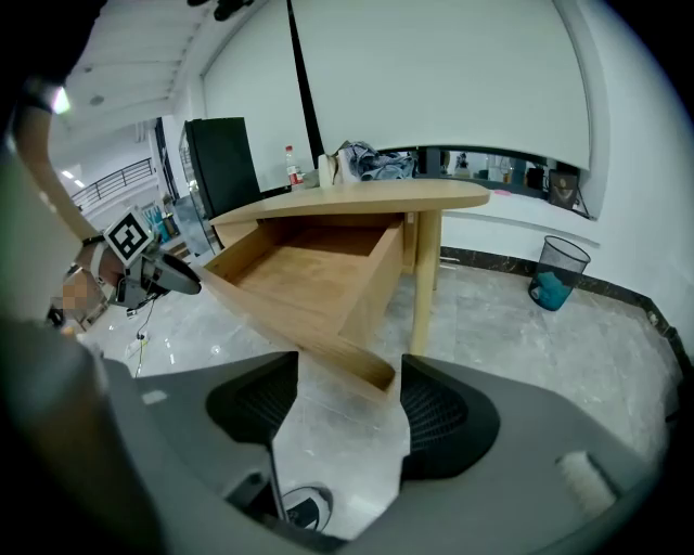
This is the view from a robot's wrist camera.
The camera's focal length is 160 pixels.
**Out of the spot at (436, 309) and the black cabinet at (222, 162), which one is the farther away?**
The black cabinet at (222, 162)

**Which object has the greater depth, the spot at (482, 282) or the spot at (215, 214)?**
The spot at (215, 214)

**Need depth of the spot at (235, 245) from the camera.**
315 mm

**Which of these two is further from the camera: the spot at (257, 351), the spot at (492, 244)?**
The spot at (492, 244)

